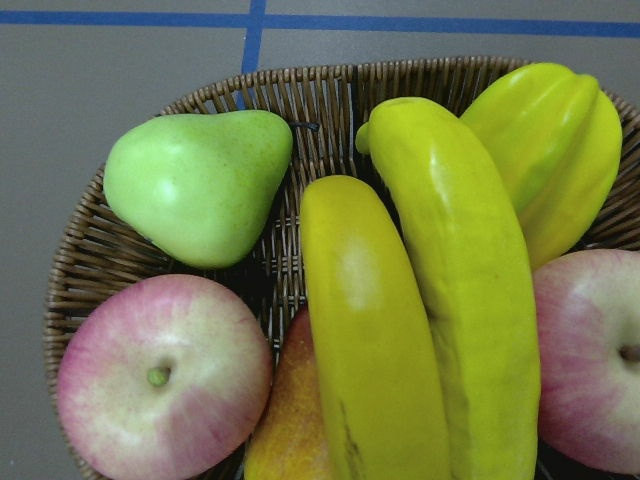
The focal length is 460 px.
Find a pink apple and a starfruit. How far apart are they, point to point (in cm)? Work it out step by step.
Pink apple: at (161, 376), depth ≈ 16.9 cm
Starfruit: at (551, 150), depth ≈ 17.8 cm
Offset in the image plane ≈ 17.0 cm
Depth offset = 17.8 - 16.9 = 0.9 cm
Distance = √(offset in the image plane² + depth offset²) = √(17.0² + 0.9²) = 17.0 cm
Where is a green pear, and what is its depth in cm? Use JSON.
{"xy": [199, 180], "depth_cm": 18.8}
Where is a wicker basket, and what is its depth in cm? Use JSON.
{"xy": [90, 269], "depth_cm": 23.0}
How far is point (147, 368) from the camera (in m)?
0.172
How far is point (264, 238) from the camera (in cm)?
25.3
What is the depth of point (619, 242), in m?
0.232
